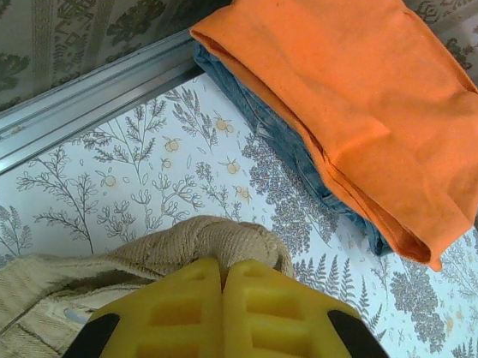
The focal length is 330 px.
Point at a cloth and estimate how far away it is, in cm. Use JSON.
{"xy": [268, 126], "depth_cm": 35.9}
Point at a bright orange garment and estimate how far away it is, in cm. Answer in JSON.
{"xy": [318, 34], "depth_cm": 35.4}
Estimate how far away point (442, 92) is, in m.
0.406
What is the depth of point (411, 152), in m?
0.366
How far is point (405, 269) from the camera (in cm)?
43.5
